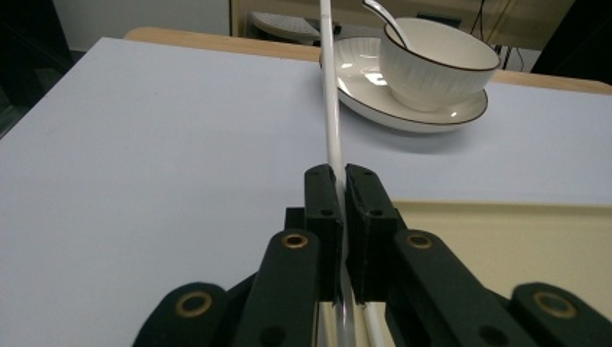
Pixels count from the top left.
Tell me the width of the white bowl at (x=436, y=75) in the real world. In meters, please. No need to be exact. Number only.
0.10
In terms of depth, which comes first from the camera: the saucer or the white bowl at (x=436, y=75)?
white bowl
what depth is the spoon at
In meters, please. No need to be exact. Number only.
0.31
